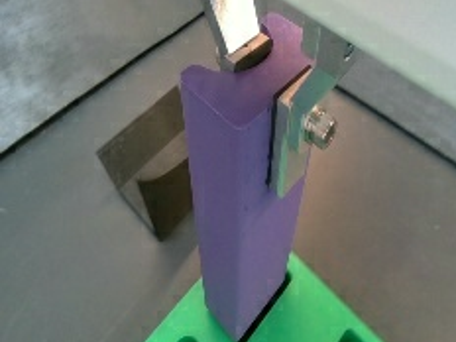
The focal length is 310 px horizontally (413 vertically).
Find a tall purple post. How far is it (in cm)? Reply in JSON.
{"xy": [244, 232], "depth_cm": 15.0}
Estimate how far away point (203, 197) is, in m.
0.155
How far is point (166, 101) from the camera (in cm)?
38.2
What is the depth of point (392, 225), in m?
0.329
